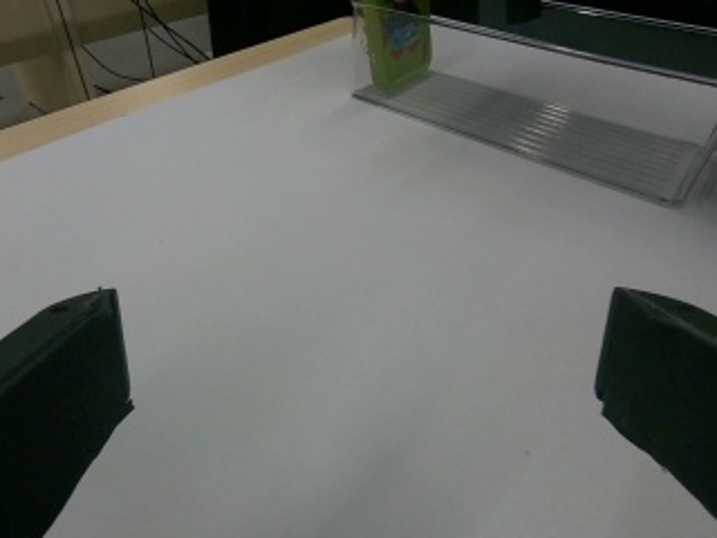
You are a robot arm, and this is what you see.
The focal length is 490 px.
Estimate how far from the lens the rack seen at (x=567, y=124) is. 35.5 cm.
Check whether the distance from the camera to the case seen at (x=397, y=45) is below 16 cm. No.
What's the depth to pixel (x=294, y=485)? 17.0 cm.
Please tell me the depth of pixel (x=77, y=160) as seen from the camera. 31.8 cm.
